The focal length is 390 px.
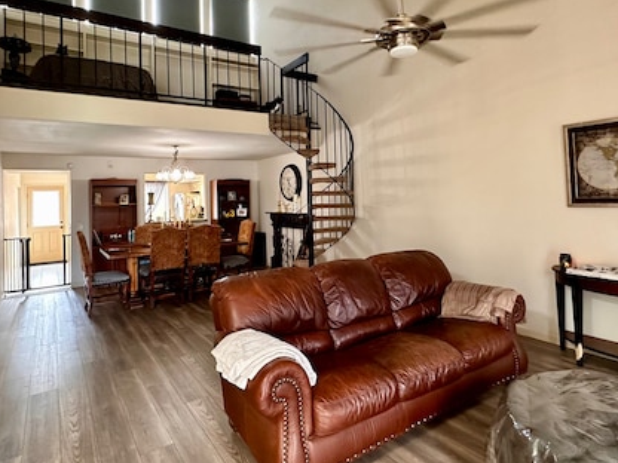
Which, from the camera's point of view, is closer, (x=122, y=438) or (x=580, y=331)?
(x=122, y=438)

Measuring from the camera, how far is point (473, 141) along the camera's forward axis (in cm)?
434

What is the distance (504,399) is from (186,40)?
5.00m

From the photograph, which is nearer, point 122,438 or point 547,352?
point 122,438

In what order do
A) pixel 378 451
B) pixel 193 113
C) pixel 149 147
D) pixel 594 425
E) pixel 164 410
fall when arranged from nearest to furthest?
1. pixel 594 425
2. pixel 378 451
3. pixel 164 410
4. pixel 193 113
5. pixel 149 147

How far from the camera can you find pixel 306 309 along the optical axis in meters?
2.79

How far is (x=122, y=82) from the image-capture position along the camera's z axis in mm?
5753

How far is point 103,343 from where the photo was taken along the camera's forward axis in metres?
4.32

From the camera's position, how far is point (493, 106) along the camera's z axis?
4085 mm

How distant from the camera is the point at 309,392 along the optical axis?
2.08 meters

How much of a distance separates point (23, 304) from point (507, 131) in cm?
682

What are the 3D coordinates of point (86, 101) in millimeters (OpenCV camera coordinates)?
(-2334, -1384, 3973)

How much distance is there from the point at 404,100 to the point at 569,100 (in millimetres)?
1957

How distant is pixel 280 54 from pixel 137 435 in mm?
6378

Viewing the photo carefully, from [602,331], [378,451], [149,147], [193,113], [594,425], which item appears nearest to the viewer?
[594,425]

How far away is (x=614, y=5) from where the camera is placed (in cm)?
314

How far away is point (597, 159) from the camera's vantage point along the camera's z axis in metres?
3.44

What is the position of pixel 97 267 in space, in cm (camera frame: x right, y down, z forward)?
(-372, 59, 702)

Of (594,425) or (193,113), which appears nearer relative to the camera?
(594,425)

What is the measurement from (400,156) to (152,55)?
5.19m

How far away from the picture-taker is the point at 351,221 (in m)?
6.08

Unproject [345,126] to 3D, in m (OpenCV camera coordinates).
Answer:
(0.58, -1.69, 6.04)

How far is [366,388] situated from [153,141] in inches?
184
